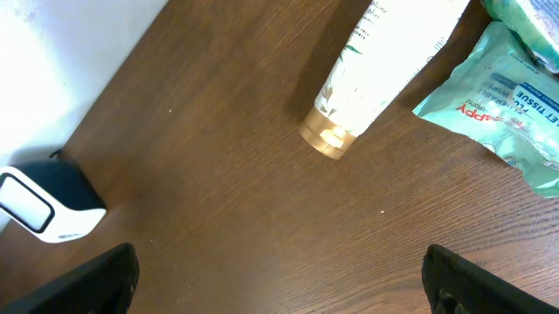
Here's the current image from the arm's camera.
Picture this frame reflected across its horizontal center line. On which side of the tube, right or left, does the packet near (493, 104) land? Right.
If this photo were rotated a quarter turn clockwise, which part would the tube end up in, top or bottom? Bottom.
The packet near (493, 104) would vanish from the frame earliest under a pan in which direction, left or right? Left.
